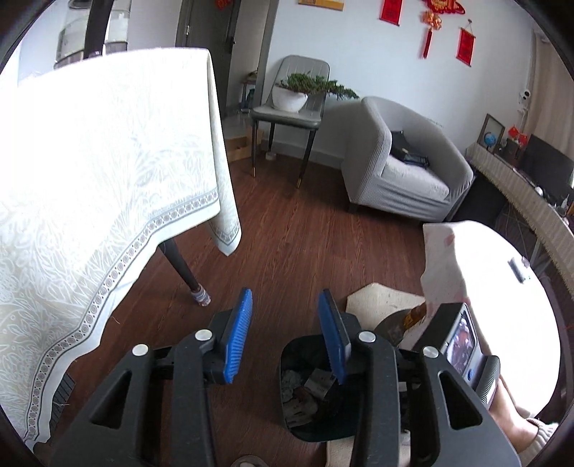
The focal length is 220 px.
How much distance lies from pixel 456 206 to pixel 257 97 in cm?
175.9

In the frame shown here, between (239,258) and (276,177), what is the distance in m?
0.722

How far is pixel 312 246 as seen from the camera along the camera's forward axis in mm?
999

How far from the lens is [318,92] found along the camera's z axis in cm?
110.5

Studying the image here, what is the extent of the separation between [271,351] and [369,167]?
0.901 meters

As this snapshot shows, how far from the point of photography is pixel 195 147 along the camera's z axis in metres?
0.288

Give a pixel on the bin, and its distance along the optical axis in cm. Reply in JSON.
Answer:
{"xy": [297, 345], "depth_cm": 41.9}

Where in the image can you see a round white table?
(502, 287)

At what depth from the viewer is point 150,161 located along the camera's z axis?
23.1 cm

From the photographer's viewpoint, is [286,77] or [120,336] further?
[286,77]

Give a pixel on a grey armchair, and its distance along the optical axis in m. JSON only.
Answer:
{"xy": [405, 168], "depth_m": 1.001}

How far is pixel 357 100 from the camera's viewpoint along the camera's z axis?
1.283 metres

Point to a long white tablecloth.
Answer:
(89,179)

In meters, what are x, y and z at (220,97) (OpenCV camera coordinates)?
(-0.765, -1.638, 2.124)

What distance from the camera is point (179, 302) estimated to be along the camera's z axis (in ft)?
2.273

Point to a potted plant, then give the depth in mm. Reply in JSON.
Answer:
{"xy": [294, 96], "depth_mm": 1088}

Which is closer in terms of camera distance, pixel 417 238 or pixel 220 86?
pixel 417 238

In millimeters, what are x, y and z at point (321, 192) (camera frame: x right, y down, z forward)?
(229, -292, 1370)

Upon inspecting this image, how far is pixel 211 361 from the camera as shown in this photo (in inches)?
2.62

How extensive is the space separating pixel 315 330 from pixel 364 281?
33.2 centimetres

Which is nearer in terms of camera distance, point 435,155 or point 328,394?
point 328,394

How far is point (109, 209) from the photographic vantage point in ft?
0.616
